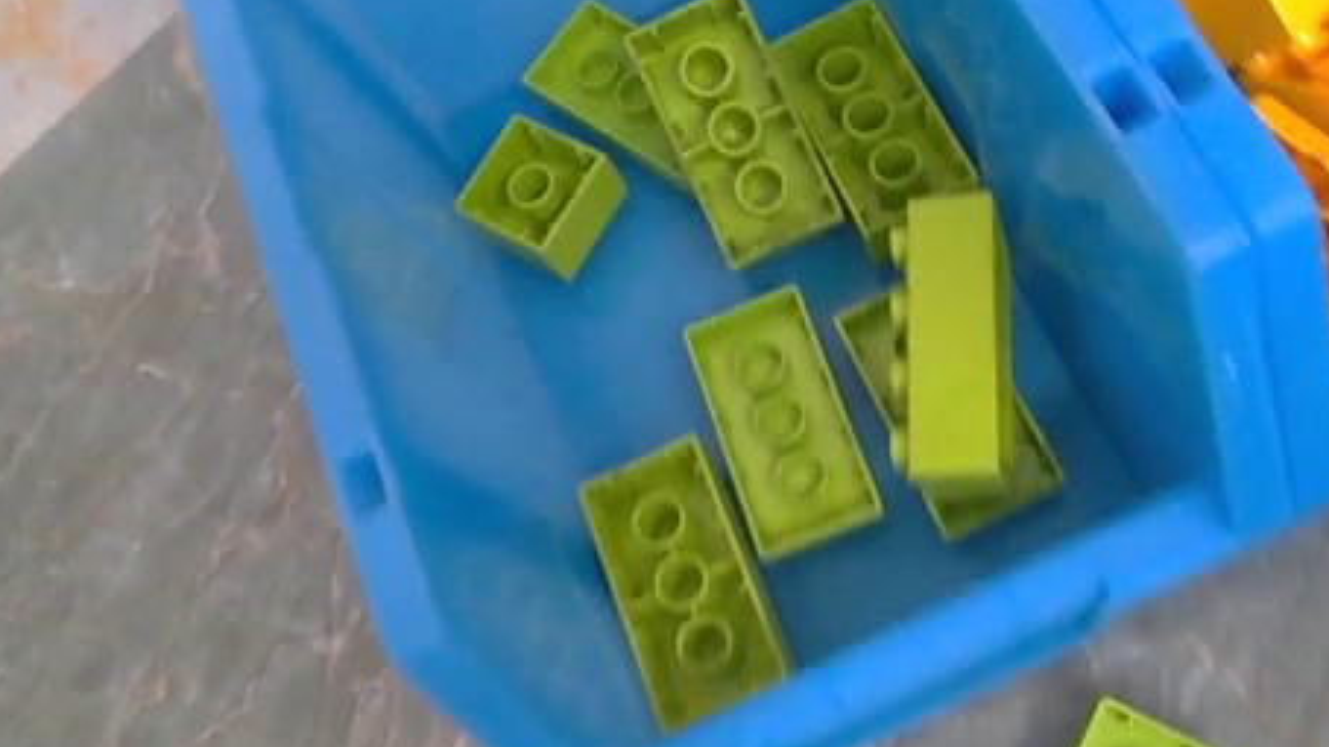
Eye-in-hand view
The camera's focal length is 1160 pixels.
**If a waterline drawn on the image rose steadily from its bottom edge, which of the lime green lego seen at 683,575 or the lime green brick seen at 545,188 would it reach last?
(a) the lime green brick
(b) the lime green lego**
a

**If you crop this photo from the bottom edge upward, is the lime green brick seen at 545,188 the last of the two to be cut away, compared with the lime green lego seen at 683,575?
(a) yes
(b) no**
a

